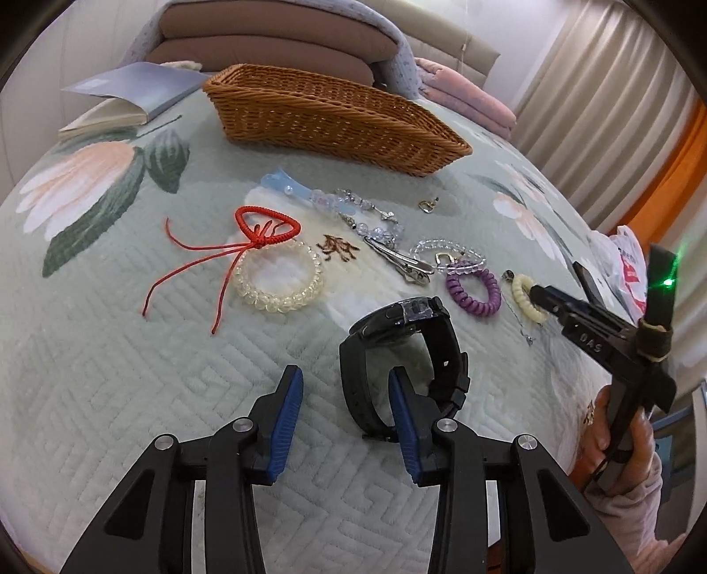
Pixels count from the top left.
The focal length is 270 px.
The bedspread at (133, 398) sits 8.8 centimeters from the camera.
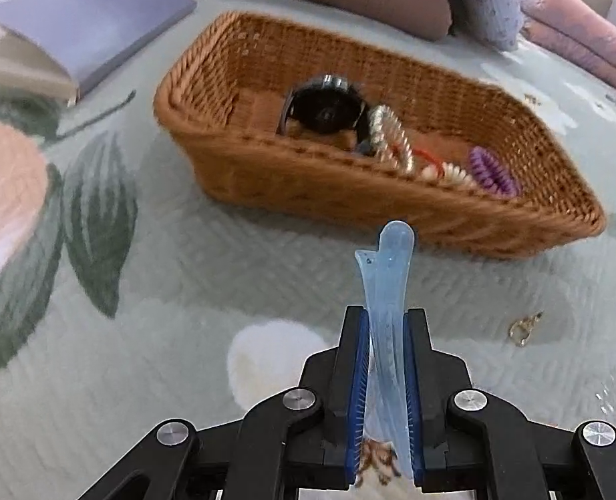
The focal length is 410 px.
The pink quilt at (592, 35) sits 98.4 centimeters from the camera.
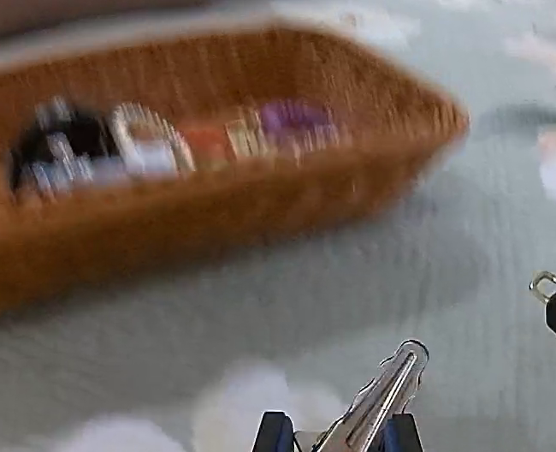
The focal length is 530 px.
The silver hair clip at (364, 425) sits 10.7 centimeters from the camera.
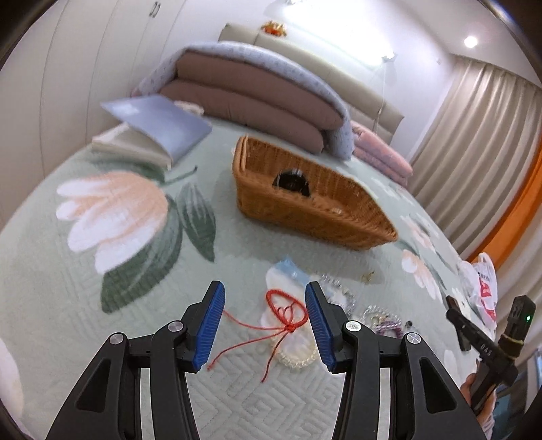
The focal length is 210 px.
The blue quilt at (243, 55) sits 48.0 centimeters from the camera.
